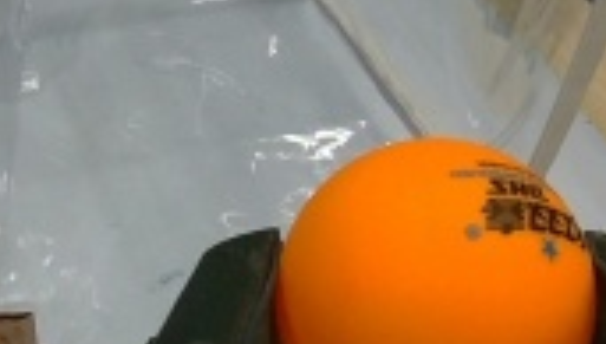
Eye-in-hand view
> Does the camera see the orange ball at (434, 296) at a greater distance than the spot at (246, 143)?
Nope
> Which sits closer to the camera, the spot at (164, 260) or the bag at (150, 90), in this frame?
The spot at (164, 260)
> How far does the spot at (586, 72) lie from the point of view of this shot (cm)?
29.1 cm
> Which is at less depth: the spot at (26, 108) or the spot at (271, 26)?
The spot at (26, 108)
